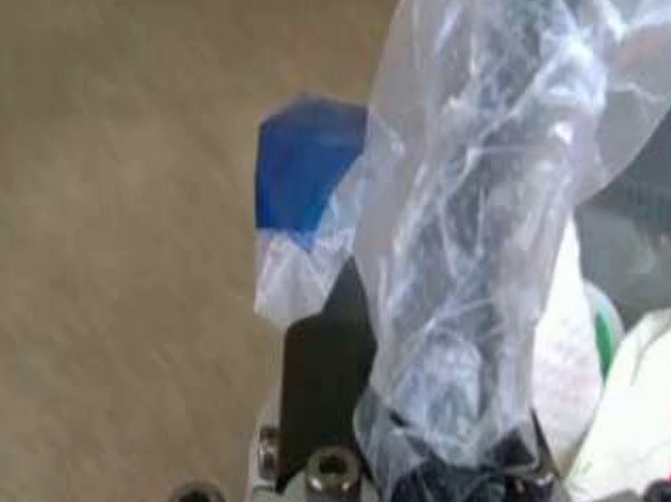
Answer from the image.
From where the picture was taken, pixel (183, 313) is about 53.7 cm away.
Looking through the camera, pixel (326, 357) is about 13.1 cm away.
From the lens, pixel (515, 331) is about 10.2 cm away.
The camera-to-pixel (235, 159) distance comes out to 60.5 cm.
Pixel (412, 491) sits 10.0 cm from the camera.
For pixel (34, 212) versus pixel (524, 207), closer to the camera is pixel (524, 207).
